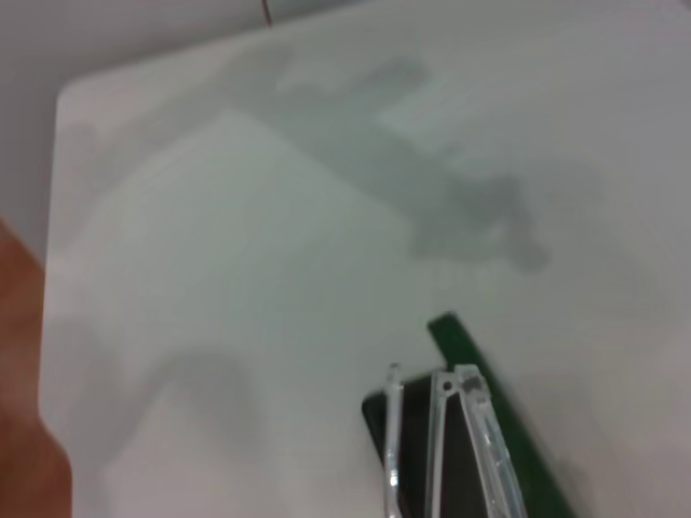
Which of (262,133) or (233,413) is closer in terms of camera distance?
(233,413)

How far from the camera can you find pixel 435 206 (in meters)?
0.465

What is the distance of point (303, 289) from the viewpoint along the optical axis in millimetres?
443

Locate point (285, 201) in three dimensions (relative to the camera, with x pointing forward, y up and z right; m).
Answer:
(0.490, 0.045, -0.051)

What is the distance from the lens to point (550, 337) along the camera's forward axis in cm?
38.9

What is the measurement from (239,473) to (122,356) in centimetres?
11.8

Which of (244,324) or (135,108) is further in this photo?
(135,108)

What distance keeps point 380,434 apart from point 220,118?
32.5cm

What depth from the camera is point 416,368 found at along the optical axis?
15.55 inches

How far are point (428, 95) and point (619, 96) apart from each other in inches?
5.82

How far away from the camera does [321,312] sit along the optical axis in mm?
431

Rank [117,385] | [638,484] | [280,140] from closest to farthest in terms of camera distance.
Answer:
1. [638,484]
2. [117,385]
3. [280,140]

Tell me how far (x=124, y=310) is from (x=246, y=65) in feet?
0.889

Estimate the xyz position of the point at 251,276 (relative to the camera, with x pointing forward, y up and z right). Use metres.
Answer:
(0.456, -0.011, -0.071)

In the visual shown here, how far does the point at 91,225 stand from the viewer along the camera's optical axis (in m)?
0.502

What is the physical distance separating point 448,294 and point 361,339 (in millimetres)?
64

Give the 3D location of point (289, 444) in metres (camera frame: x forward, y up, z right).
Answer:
(0.382, -0.107, -0.037)

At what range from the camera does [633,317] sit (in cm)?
38.7

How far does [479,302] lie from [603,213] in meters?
0.108

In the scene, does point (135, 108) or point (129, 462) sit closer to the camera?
point (129, 462)

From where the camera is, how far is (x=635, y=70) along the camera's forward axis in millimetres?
530

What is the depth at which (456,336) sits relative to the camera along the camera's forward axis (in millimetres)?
400

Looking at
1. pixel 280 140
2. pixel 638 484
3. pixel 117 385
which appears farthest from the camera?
pixel 280 140
